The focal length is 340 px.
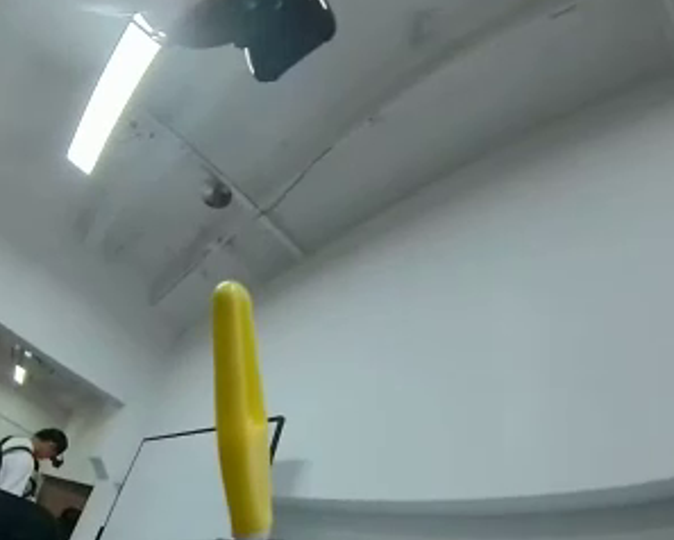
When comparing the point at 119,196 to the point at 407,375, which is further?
the point at 119,196

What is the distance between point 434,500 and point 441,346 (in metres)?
0.551

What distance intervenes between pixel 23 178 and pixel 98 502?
329.0 cm

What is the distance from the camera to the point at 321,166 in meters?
2.281

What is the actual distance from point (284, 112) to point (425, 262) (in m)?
1.305

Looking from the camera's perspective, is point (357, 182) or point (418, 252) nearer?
point (418, 252)

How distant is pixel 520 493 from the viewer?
2.336ft

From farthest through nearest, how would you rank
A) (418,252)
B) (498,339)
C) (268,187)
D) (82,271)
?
(82,271) → (268,187) → (418,252) → (498,339)

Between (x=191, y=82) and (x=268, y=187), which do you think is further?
(x=268, y=187)

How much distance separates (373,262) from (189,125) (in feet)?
5.127

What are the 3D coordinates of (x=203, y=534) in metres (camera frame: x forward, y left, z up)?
(0.940, 0.458, -0.952)

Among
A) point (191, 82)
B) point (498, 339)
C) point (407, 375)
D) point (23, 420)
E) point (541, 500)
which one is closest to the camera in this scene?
point (541, 500)

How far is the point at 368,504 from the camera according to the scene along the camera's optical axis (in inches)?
37.23

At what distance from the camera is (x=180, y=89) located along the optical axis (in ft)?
6.971

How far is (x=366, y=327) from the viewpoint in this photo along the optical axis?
1.583 meters

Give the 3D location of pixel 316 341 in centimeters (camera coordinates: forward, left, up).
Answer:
(175.0, 9.8, -36.0)

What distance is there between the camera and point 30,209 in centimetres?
281.8

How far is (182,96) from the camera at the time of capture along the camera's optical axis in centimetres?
215.4

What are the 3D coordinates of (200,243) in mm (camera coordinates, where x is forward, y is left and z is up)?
(2960, 1184, 271)

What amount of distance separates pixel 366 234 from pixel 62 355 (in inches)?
110.05

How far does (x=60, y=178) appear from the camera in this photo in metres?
2.625

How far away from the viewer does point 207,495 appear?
3.576 feet

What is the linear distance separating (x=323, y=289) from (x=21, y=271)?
9.549 ft
